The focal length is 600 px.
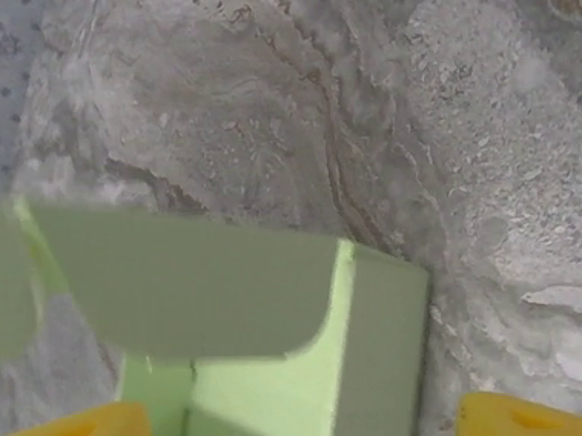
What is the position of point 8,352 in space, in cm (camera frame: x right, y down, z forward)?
(-6.9, 3.3, 14.6)

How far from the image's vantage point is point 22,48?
0.719 metres

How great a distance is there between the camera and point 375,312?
197 mm

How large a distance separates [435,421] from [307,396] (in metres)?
0.062

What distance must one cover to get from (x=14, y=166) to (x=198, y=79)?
0.382 metres

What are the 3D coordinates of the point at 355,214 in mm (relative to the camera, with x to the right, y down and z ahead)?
(27, -2, 252)

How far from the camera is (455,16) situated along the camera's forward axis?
22.6cm

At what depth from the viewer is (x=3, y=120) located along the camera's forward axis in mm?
716

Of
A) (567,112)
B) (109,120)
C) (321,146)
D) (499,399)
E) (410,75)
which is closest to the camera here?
(499,399)

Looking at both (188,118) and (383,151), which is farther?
(188,118)

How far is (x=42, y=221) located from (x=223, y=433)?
186 millimetres

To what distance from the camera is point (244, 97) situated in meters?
0.331

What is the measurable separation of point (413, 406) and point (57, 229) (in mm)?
138

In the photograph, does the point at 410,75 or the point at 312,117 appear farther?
the point at 312,117

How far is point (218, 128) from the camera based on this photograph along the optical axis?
34.6 centimetres

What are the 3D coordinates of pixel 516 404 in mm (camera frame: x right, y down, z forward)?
(32, 26, 85)

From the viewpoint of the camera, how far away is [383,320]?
200mm

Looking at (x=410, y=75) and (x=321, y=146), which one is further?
(x=321, y=146)

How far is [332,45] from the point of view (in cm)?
28.0

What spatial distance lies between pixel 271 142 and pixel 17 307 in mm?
179

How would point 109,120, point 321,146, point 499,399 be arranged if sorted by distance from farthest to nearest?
point 109,120 → point 321,146 → point 499,399

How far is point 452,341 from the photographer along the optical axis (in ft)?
0.679

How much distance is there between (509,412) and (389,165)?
0.166m
